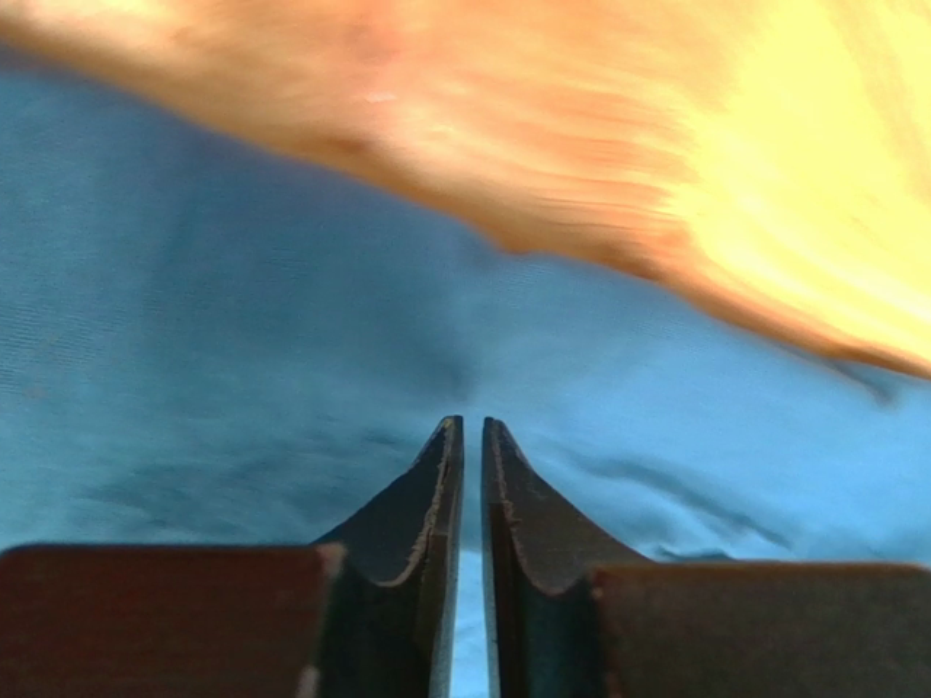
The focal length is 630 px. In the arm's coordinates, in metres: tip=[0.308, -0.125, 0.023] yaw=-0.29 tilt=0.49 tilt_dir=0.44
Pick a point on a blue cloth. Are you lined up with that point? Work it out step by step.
Blue cloth: at (176, 333)
Going straight down, the gripper lands at: (443, 384)
Offset right in the image ≈ -0.060 m
Offset up in the image ≈ 0.027 m
Image right, in the arm's axes = (cos(yaw), sin(yaw)) = (cos(-0.29), sin(-0.29)) = (0.958, -0.286)
Image up, in the arm's axes = (-sin(yaw), cos(yaw)) = (0.286, 0.958)
Move = offset right × image right + offset up × image up = -0.060 × (0.958, -0.286) + 0.027 × (0.286, 0.958) = (-0.050, 0.043) m
Goal = tip + move = (0.308, -0.125) + (-0.050, 0.043) = (0.258, -0.082) m
Length of the move = √((-0.050)² + 0.043²) = 0.066 m
Lined up (within 0.02 m)? 0.066 ≥ 0.02, so no
